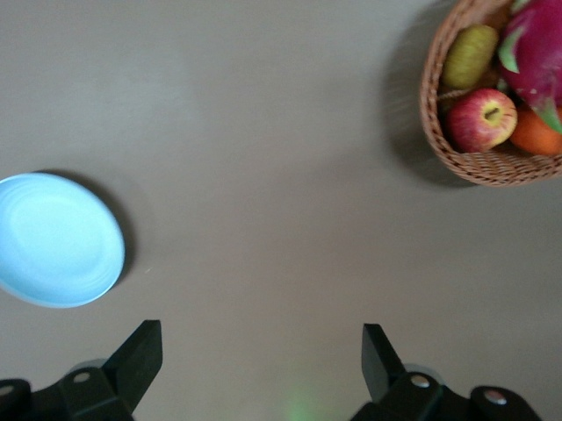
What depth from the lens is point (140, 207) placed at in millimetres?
474

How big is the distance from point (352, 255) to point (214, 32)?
35.5 cm

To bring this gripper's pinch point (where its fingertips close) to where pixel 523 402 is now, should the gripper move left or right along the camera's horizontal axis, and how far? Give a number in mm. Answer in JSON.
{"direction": "right", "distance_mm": 78}

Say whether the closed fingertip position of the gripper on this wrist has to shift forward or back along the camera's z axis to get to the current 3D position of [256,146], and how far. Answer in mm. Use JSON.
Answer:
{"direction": "forward", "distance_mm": 289}

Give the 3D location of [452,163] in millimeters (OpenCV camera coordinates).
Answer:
(204, -61, 410)

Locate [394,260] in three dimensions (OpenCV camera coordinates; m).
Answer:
(0.170, 0.070, 0.522)

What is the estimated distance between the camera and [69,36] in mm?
399

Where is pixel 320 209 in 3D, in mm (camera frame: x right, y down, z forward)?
(53, -7, 488)

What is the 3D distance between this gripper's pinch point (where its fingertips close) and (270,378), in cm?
48.0

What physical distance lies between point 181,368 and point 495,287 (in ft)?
1.76

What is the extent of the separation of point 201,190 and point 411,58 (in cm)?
32.2

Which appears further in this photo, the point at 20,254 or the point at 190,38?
the point at 20,254

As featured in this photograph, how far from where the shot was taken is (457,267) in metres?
0.53

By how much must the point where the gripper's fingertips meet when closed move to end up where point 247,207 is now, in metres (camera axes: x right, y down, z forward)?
(-0.041, -0.072, 0.318)

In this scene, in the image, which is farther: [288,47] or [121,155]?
[121,155]

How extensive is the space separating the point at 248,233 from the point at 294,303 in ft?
0.46

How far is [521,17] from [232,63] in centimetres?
32.0

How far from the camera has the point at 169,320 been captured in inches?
21.24

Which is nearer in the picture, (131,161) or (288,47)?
(288,47)

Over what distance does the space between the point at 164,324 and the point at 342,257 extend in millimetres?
302

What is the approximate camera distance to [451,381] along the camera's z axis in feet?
2.00

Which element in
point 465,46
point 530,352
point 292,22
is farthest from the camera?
point 530,352

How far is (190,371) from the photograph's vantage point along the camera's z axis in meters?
0.58

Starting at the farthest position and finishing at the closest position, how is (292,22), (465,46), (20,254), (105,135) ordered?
(20,254)
(105,135)
(292,22)
(465,46)

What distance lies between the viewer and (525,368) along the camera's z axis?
0.61m

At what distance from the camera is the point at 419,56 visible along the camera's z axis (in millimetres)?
425

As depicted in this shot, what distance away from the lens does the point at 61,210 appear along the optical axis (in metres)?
0.47
